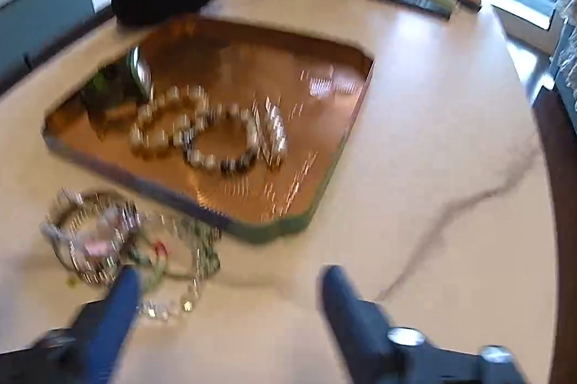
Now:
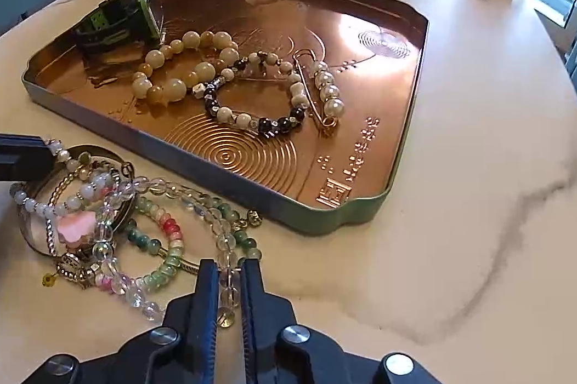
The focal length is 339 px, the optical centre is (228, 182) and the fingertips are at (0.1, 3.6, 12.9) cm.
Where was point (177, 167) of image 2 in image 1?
[164, 200]
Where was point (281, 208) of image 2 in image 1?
[234, 227]
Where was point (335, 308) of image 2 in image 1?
[273, 294]
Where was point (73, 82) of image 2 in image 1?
[82, 136]
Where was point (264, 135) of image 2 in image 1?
[225, 173]
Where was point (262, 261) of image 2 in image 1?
[223, 263]
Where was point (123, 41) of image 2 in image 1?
[120, 101]
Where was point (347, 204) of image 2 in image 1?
[281, 221]
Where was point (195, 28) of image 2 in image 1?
[176, 83]
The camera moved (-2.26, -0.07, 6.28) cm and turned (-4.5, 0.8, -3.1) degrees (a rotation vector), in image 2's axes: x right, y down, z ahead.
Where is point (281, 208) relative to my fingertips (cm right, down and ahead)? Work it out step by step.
Same point in image 1: (234, 227)
Lens distortion: small
Corrected for the turn = (234, 227) rotated by (4.5, -0.8, 3.1) degrees = (228, 200)
Disparity in x = 228 - 281 = -53 px
Pixels from centre = 228 - 228 = 0 px
Depth = (focal length * move right - pixels from centre * move ahead) / disparity = (339 * (-2.26) - 0 * 6.28) / (-53) = (-766.14 - 0) / (-53) = -766.14 / (-53) = 14.5 cm
Right of the camera = (x - centre x) * depth / focal length = (281 - 228) * 14.5 / 339 = 2.3 cm
Down from the camera = (y - centre y) * depth / focal length = (208 - 182) * 14.5 / 339 = 1.1 cm
Offset = (right, down, depth) - fingertips = (2.3, 1.1, 14.5) - (0.1, 3.6, 12.9) = (2.2, -2.5, 1.6) cm
If I closed now, would that point be between the fingertips? no
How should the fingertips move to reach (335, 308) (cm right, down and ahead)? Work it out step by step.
Same point in image 1: (273, 294)
Lens distortion: too large to triangulate
Depth ≈ 12.3 cm
Right of the camera ≈ 4.3 cm
Down from the camera ≈ 5.0 cm
Offset = (right, down, depth) - fingertips = (4.3, 5.0, 12.3) - (0.1, 3.6, 12.9) = (4.2, 1.4, -0.6) cm
If I closed now, would that point be between the fingertips? maybe
